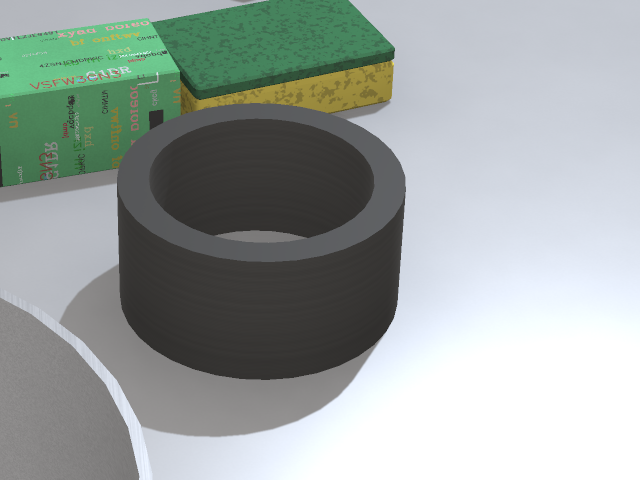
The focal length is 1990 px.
How far off is the sponge at x=280, y=56 from whoever took this picture? Around 783 mm
I'd like the distance from the camera to the spot at pixel x=126, y=79. Around 737 mm
Please estimate how far the spot at pixel x=413, y=174 lies from the sponge at x=280, y=56. Around 72 mm
How far is the spot at pixel x=269, y=293 from where the picture was taken? Around 637 mm
Which one is more in the foreground, the spot at pixel x=302, y=133 or the spot at pixel x=150, y=10? The spot at pixel x=302, y=133
